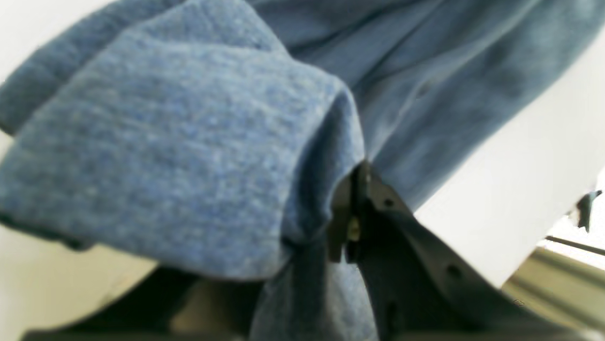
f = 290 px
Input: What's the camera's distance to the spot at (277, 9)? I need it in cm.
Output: 15 centimetres.
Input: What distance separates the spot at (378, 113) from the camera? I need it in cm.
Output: 15 centimetres.
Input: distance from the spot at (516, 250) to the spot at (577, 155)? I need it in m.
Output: 0.09 metres.
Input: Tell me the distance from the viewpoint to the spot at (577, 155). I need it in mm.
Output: 207 millimetres.
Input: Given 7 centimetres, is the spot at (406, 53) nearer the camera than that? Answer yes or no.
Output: No.
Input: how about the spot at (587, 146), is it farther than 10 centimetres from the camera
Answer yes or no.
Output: Yes.
